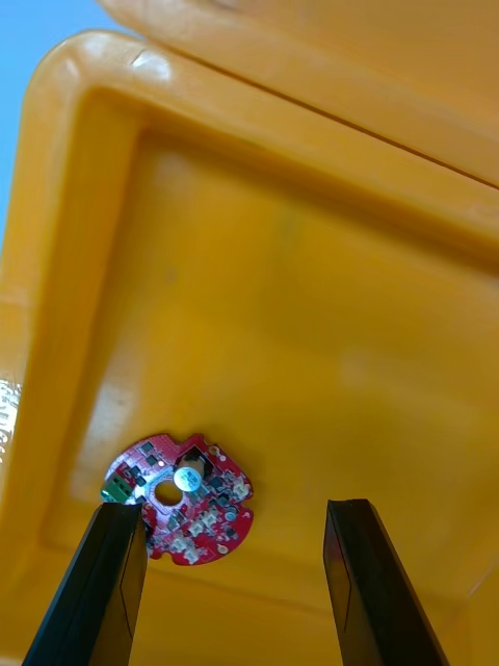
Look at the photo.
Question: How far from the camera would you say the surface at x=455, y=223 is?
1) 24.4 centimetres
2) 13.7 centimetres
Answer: 2) 13.7 centimetres

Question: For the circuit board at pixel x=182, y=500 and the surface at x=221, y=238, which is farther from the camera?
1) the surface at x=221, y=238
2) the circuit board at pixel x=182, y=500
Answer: 2) the circuit board at pixel x=182, y=500

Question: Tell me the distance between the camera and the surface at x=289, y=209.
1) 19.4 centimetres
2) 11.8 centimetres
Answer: 1) 19.4 centimetres

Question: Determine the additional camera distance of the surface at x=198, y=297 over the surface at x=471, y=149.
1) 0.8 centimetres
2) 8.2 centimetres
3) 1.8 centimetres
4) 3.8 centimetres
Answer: 2) 8.2 centimetres

